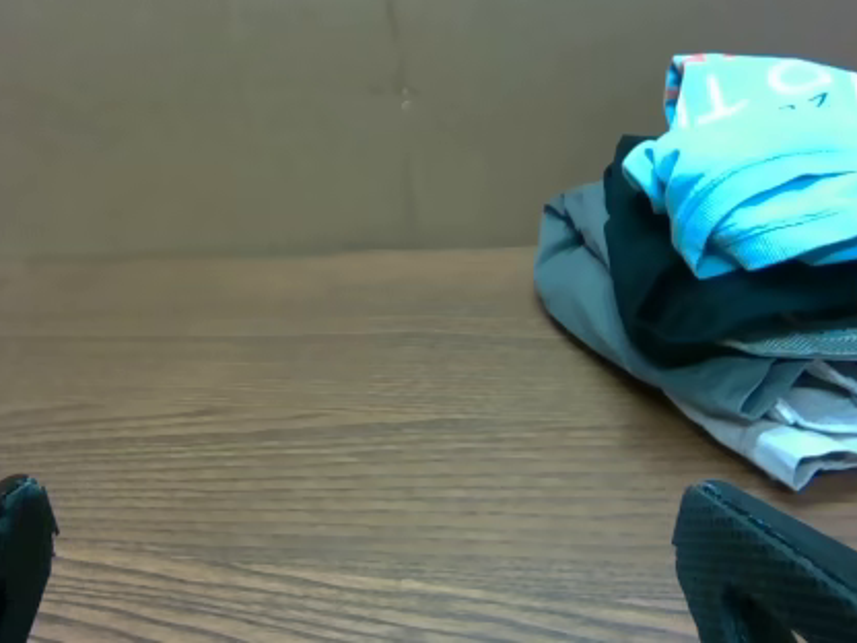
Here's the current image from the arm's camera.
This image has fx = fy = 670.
(1) Is the grey garment located at x=736, y=384 beyond where the jaws end up after a 100 millimetres advance along their pointing direction?
Solution: yes
(2) What's the horizontal offset of the grey garment located at x=736, y=384 from the tool tip in this view?
Solution: right by 182 millimetres
(3) Is the tool tip left of the light blue T-shirt located at x=810, y=167?
Solution: yes
